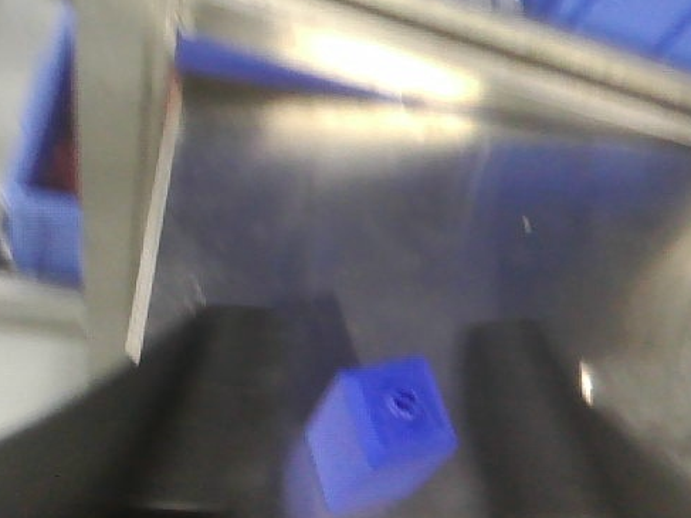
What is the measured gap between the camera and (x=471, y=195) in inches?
19.83

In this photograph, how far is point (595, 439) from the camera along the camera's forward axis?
0.088 meters

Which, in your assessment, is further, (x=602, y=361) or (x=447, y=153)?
(x=447, y=153)

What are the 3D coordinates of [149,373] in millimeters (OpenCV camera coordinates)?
(-25, 15, 94)

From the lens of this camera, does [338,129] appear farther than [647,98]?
No

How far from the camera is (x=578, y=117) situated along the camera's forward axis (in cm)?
59.0

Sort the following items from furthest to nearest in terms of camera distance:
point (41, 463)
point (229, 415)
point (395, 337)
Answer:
1. point (395, 337)
2. point (229, 415)
3. point (41, 463)

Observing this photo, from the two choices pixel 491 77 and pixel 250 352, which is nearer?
pixel 250 352

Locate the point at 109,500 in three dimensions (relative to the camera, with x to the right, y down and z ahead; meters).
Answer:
(-0.023, 0.023, 0.072)

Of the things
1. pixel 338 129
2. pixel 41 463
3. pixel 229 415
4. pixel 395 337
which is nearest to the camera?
pixel 41 463

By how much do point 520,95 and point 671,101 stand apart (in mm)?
166

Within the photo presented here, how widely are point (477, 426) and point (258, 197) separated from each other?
357 millimetres

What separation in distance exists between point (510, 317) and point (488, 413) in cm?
35.7

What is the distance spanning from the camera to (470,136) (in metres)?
0.540

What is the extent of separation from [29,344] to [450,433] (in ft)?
2.962

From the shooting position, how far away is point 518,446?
90 millimetres

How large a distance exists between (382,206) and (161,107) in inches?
6.33

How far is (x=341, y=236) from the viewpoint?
450 mm

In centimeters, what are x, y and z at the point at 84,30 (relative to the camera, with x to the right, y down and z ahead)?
(-14.9, -13.1, 39.6)

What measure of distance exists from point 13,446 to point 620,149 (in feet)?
1.921

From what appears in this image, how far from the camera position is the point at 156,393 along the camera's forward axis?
0.090 m

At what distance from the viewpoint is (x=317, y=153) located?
486 mm

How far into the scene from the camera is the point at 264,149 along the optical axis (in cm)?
47.6
